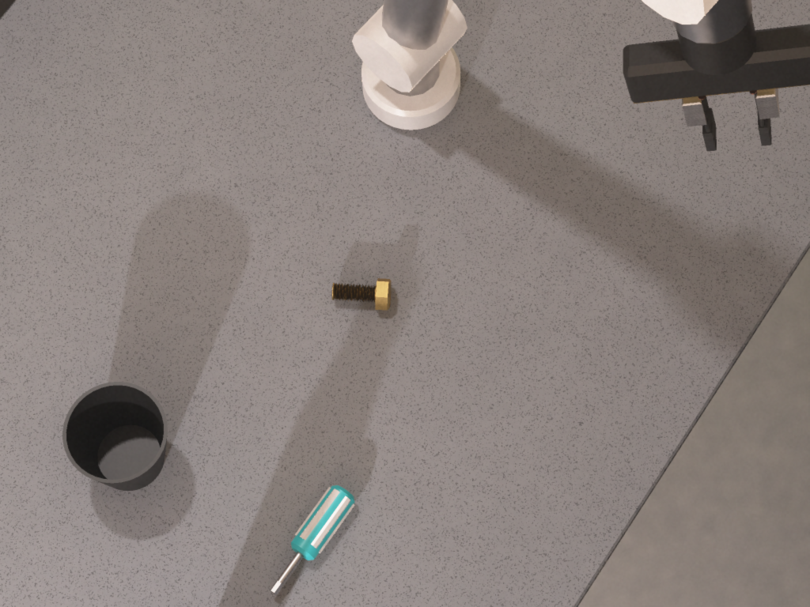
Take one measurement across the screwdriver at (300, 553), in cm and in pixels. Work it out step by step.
True span: about 10.2 cm
Opposite edges: (273, 592), (346, 490)
Span in the image = sqrt((346 - 273)^2 + (592 - 490)^2) = 125 px
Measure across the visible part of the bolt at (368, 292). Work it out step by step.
True span: about 5.1 cm
Opposite edges: (332, 290), (390, 294)
Span in the image = sqrt((390 - 332)^2 + (294 - 290)^2) = 58 px
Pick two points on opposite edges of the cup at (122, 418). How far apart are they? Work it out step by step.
True span: about 8.8 cm
Opposite edges: (98, 481), (136, 385)
Span in the image = sqrt((136 - 98)^2 + (481 - 385)^2) = 103 px
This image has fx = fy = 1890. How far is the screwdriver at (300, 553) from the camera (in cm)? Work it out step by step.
Depth = focal length * true span / span in the image = 1890 * 10.2 / 125 = 154.2 cm
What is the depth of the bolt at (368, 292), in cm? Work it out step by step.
Depth = focal length * true span / span in the image = 1890 * 5.1 / 58 = 166.2 cm
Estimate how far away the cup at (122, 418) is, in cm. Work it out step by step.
Depth = focal length * true span / span in the image = 1890 * 8.8 / 103 = 161.5 cm
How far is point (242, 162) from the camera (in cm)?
168.5
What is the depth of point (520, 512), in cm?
157.4
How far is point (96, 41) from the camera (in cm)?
172.8
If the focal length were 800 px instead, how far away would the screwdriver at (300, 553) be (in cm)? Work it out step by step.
Depth = focal length * true span / span in the image = 800 * 10.2 / 125 = 65.3 cm
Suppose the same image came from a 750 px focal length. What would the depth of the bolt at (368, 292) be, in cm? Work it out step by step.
Depth = focal length * true span / span in the image = 750 * 5.1 / 58 = 65.9 cm
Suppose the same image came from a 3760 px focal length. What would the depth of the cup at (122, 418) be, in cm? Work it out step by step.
Depth = focal length * true span / span in the image = 3760 * 8.8 / 103 = 321.2 cm
